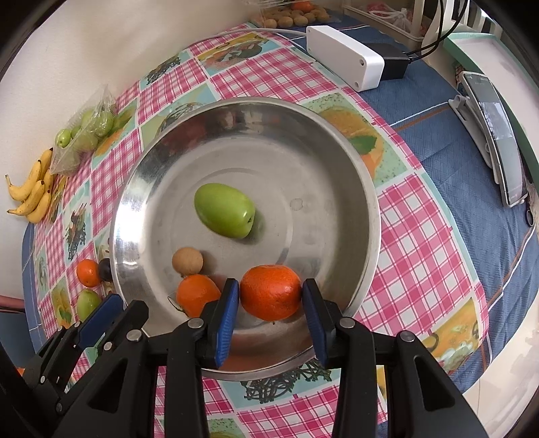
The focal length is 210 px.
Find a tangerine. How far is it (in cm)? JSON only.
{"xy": [270, 292], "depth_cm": 11.2}
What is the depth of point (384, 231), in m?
0.146
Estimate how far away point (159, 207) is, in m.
0.194
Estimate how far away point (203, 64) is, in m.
0.239
